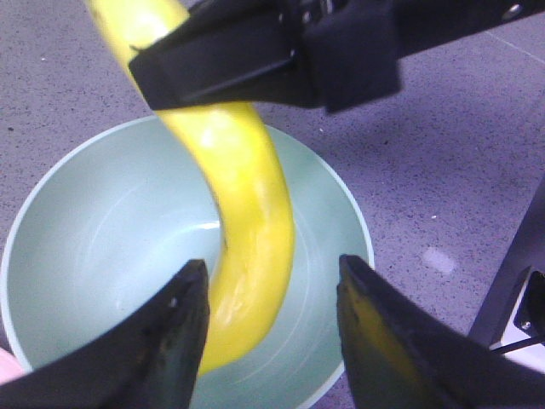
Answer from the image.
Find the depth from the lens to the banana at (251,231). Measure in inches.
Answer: 6.6 inches.
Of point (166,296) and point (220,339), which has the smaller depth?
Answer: Point (166,296).
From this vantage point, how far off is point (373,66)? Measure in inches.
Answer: 4.3 inches.
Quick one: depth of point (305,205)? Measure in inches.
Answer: 11.5 inches.
